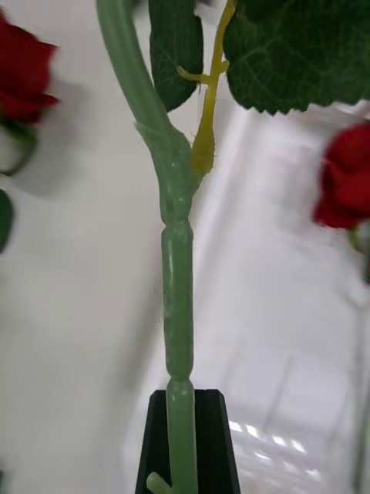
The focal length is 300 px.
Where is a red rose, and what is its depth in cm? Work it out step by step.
Pixel: (25, 74)
Edge pixels: (28, 32), (28, 123)
Span in the image = 123 - 32 = 91 px
Real span: about 7.4 cm
Distance = focal length * real span / span in the image = 300 * 7.4 / 91 = 24.4 cm
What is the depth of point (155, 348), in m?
0.278
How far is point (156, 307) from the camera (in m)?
0.277
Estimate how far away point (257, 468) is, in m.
0.268
